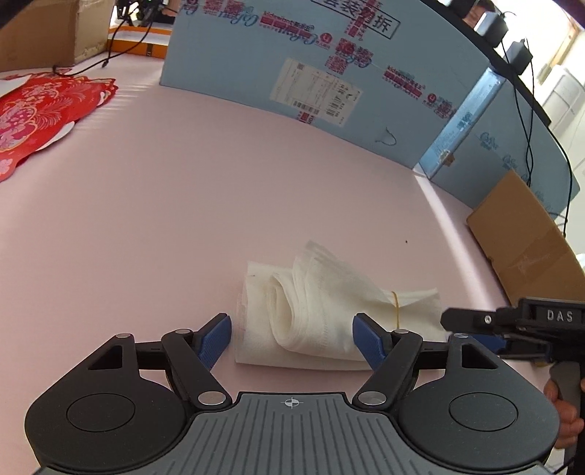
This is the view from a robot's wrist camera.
- depth to the spot at pixel (162, 254): 17.3 cm
- the spot at pixel (78, 199) z distance from camera: 16.5 cm
- measured distance the spot at pixel (78, 199) to the spot at pixel (155, 202): 6.8 cm
- range the spot at pixel (206, 277) to the spot at pixel (392, 34): 40.3 cm
- farther from viewpoint the spot at pixel (392, 34) vs the spot at pixel (206, 277): the spot at pixel (392, 34)
- the spot at pixel (157, 233) observed depth: 18.1 cm
- the spot at pixel (279, 88) distance to camera: 35.5 cm
- the spot at pixel (155, 202) depth estimate: 19.7 cm
